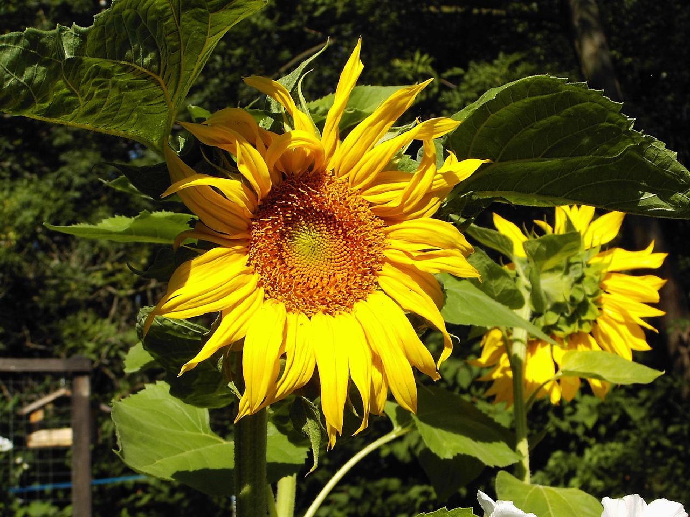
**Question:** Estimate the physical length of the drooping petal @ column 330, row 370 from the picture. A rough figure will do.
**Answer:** I'd say 69 mm.

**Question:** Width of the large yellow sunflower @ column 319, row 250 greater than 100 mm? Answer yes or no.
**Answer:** Yes

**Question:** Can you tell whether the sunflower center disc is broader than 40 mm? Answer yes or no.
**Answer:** Yes

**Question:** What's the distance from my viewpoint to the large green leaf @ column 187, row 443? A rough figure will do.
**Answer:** Around 740 mm.

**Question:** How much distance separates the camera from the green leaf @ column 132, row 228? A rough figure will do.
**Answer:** Depth: 691 mm.

